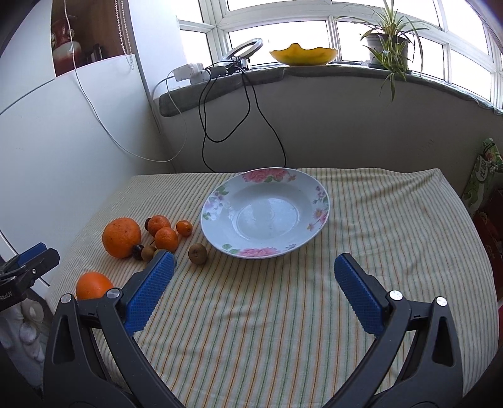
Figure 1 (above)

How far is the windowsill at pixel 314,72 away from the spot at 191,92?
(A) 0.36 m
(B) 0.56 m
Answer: (A) 0.36 m
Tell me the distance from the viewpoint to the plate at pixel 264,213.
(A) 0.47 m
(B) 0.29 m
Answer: (B) 0.29 m
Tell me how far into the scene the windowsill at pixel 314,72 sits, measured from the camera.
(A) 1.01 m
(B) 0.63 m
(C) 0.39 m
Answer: (C) 0.39 m
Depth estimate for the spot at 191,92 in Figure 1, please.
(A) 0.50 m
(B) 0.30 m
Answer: (A) 0.50 m
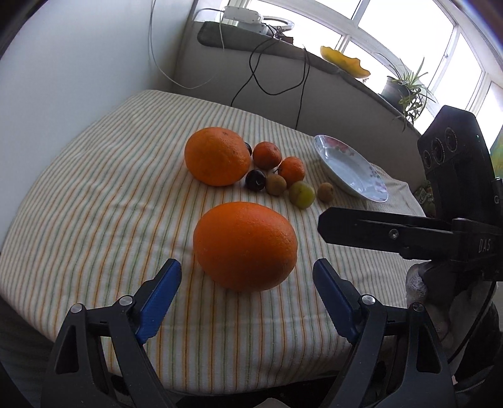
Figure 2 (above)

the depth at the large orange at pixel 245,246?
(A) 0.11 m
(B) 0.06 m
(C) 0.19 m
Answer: (A) 0.11 m
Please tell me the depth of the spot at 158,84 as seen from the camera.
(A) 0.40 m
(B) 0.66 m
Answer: (A) 0.40 m
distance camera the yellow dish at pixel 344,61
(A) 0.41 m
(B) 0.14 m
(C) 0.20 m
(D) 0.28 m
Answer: (A) 0.41 m
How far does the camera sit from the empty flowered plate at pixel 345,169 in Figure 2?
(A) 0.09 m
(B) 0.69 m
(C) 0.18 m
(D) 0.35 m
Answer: (D) 0.35 m
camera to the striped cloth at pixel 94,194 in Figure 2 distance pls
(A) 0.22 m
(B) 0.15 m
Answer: (B) 0.15 m
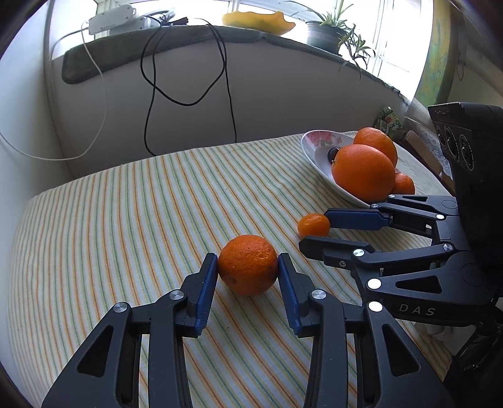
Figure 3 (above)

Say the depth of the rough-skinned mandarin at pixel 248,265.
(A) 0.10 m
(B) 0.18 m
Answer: (A) 0.10 m
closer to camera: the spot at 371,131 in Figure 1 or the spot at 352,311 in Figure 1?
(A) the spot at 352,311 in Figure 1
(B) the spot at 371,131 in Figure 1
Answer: (A) the spot at 352,311 in Figure 1
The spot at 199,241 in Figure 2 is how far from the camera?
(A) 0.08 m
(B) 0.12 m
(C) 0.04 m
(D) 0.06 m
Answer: (B) 0.12 m
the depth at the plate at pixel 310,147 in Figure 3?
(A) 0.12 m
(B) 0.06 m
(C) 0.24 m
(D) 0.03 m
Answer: (C) 0.24 m
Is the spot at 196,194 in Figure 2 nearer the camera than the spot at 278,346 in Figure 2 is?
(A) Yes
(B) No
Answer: (B) No
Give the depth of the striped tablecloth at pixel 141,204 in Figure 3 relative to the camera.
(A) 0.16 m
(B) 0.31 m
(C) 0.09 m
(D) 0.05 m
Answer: (A) 0.16 m
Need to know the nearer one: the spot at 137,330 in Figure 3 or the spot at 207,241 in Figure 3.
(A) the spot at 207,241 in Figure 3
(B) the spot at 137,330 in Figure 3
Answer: (B) the spot at 137,330 in Figure 3
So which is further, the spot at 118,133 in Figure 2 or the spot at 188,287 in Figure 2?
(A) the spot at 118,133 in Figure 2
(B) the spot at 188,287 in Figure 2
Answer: (A) the spot at 118,133 in Figure 2
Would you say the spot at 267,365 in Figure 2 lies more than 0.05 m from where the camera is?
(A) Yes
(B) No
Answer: (A) Yes
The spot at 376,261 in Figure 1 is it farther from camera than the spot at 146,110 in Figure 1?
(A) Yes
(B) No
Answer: (B) No
